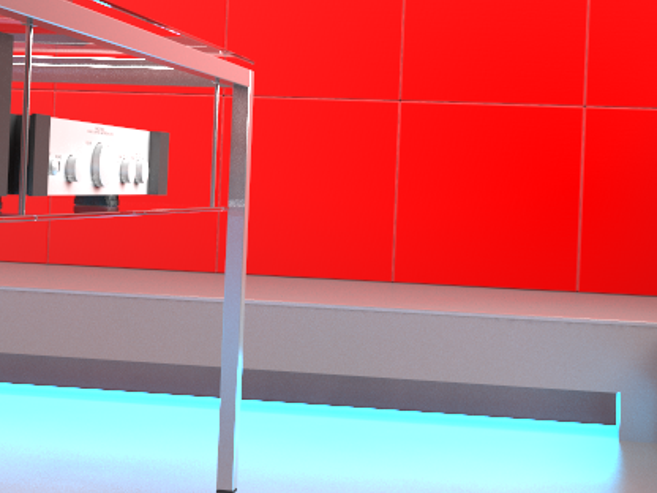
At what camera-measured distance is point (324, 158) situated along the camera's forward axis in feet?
12.7

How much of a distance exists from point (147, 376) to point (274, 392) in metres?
0.31

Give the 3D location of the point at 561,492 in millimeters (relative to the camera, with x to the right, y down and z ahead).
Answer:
(403, 423, 2454)

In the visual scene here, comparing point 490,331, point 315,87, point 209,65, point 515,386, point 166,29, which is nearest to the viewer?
point 166,29

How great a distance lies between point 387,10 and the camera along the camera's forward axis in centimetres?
383

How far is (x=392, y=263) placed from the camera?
386 centimetres

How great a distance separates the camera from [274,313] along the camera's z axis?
10.2 feet

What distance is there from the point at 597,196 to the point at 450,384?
0.81m

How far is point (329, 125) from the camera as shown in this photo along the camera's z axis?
3872 mm

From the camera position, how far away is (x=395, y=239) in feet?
12.6

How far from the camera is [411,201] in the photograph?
12.6ft

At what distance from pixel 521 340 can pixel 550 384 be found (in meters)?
0.11

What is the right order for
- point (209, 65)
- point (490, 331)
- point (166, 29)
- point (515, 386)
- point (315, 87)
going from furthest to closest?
point (315, 87), point (515, 386), point (490, 331), point (209, 65), point (166, 29)

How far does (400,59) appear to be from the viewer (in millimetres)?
3831

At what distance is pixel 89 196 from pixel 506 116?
2277mm

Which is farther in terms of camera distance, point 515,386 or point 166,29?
point 515,386

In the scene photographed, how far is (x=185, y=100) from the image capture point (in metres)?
3.94

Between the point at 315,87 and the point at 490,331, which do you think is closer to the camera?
the point at 490,331

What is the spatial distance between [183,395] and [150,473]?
875 mm

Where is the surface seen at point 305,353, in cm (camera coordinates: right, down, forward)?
(-5, 23, 309)

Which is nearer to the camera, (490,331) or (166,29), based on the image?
(166,29)

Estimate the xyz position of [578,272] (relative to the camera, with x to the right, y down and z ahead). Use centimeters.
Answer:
(67, 7, 377)

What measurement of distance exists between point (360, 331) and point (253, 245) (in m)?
0.92
